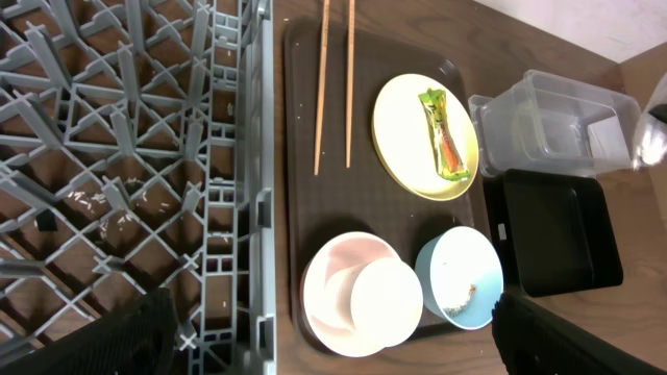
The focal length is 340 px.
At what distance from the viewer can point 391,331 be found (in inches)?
11.49

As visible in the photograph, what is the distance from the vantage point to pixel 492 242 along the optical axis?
0.498 metres

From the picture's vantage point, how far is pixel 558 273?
55.3 cm

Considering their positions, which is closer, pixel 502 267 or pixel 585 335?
pixel 585 335

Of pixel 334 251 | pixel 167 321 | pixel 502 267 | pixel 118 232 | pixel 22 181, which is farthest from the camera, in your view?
pixel 502 267

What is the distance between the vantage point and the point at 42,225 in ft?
0.900

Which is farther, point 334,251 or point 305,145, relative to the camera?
point 305,145

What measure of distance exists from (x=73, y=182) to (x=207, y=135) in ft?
0.390

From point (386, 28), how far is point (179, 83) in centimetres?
32.0

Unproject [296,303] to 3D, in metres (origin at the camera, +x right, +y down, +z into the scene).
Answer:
(-0.041, 0.119, 0.349)

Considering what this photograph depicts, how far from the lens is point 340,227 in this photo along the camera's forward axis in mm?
396

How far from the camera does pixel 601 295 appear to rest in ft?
1.968

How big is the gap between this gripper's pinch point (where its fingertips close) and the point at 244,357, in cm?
22.8

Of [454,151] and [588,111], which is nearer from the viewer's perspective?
[454,151]

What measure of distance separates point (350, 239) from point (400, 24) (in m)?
0.367

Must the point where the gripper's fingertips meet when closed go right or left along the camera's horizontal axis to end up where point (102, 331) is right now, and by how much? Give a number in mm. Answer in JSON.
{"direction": "left", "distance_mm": 46}

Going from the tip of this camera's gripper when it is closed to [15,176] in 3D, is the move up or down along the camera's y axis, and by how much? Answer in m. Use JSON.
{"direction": "up", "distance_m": 0.041}

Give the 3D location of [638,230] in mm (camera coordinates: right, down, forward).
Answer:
(640, 90, 709)

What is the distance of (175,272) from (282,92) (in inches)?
9.06

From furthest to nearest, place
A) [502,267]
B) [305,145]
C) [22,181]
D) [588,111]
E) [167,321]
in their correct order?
[588,111]
[502,267]
[305,145]
[22,181]
[167,321]

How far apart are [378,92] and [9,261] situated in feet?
1.353

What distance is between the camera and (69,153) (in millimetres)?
284

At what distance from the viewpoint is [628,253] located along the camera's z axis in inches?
26.51

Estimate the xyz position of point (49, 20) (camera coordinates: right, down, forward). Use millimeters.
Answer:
(-261, -153, 306)

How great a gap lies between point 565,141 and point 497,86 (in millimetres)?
191

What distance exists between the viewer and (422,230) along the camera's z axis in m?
0.449

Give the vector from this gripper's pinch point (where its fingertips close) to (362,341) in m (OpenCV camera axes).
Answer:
(0.028, 0.123, 0.250)
